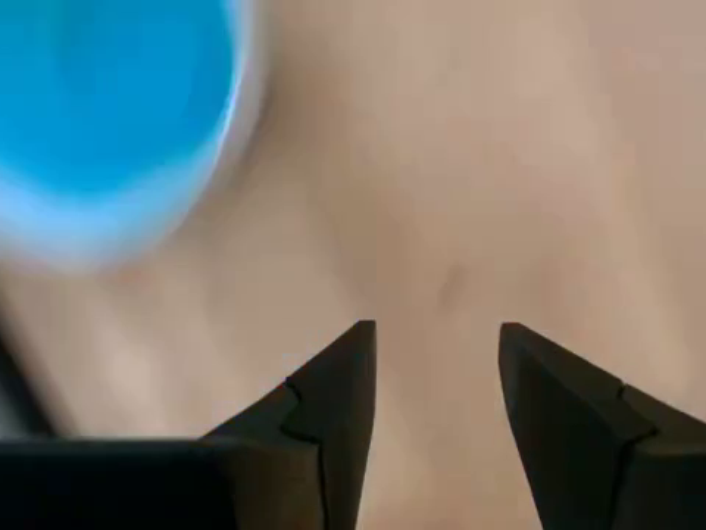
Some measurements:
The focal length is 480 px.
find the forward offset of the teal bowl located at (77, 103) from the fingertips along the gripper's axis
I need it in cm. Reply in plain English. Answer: The axial distance from the jaws to the teal bowl located at (77, 103) is 13.8 centimeters.
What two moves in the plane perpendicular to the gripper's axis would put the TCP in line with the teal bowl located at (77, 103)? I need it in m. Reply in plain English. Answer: In the tool frame, pointing the fingers straight at the teal bowl located at (77, 103) calls for a shift of 0.162 meters left and 0.049 meters up.
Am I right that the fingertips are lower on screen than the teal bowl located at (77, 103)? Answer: Yes.
